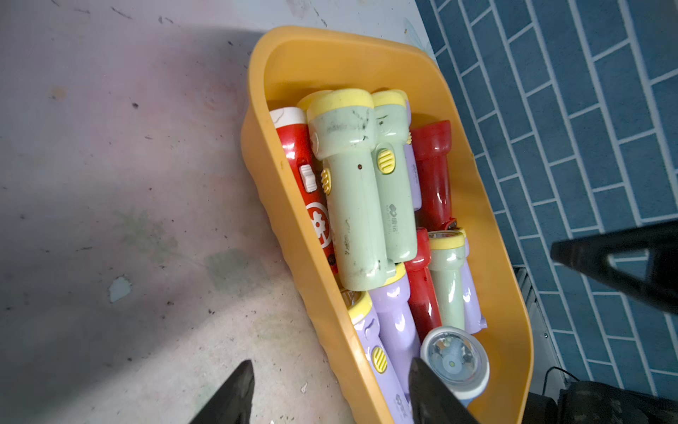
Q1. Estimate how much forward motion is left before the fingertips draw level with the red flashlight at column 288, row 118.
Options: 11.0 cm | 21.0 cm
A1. 11.0 cm

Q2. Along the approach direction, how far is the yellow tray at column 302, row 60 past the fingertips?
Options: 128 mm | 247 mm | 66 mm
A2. 128 mm

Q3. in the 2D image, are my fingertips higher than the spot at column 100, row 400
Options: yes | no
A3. yes

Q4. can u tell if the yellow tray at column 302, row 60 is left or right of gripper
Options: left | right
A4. left

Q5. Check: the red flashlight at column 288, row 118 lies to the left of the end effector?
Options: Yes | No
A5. Yes

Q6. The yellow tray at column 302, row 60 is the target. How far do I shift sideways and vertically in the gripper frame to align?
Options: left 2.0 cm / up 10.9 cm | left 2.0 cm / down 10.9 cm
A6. left 2.0 cm / up 10.9 cm

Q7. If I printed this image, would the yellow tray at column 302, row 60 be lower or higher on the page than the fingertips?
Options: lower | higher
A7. higher

